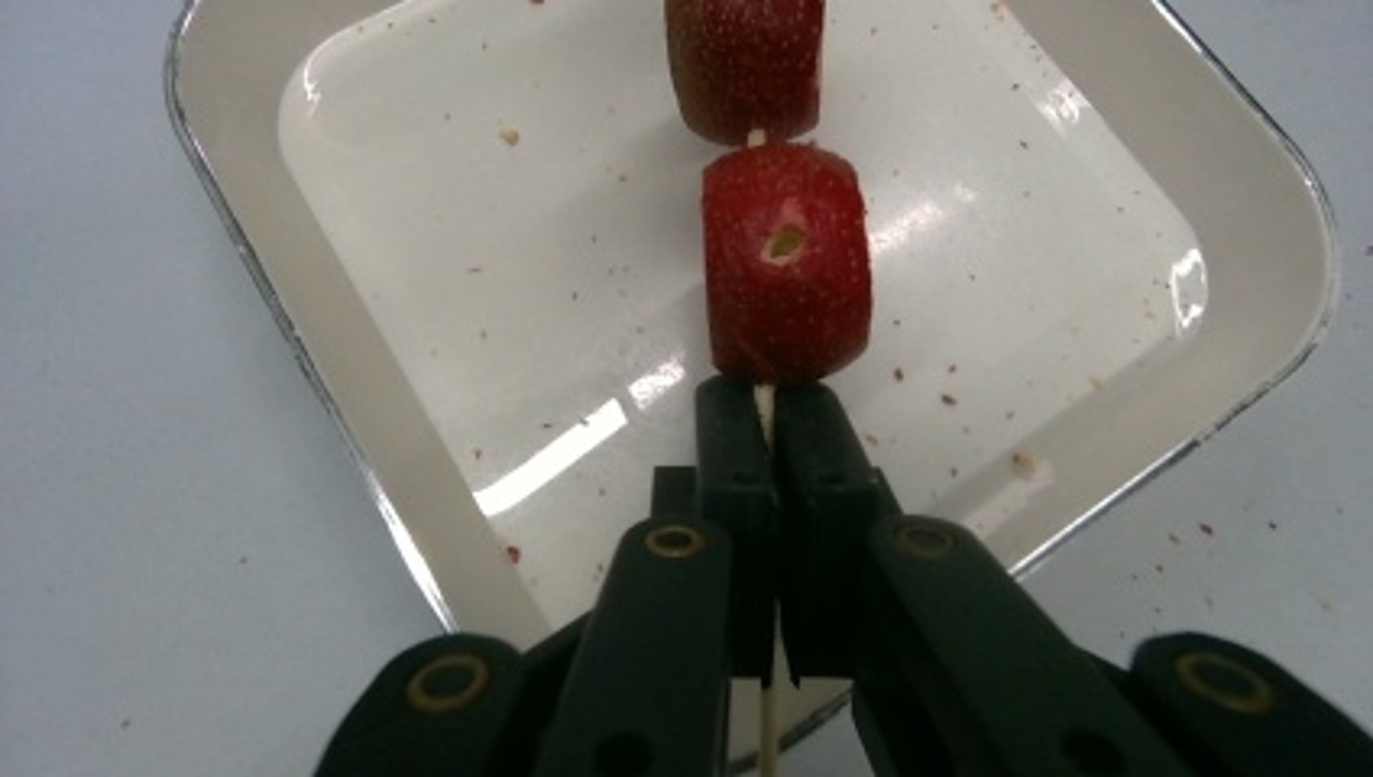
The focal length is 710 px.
Whats the length of the cored red fruit at <788, 273>
(in centimetres) Tell me briefly. around 2.9 cm
Which sits in front relative to the camera, the tray or the cored red fruit at <788, 273>? Answer in a sentence. The cored red fruit is closest.
the cored red fruit at <788, 273>, width
(in centimetres) Tell me briefly. 1.9 cm wide.
Tell me how far it is between the cored red fruit at <788, 273> and the tray at <451, 157>. (in centimetres) Tell me briefly. Estimated: 7.5 cm.
